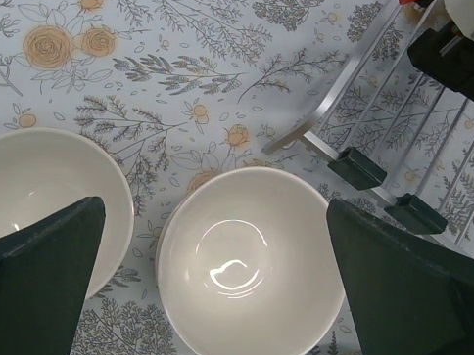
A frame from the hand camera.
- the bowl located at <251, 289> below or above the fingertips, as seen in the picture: Below.
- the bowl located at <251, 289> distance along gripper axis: 24mm.
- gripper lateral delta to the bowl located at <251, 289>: Right by 25mm.
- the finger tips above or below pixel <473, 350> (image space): Above.
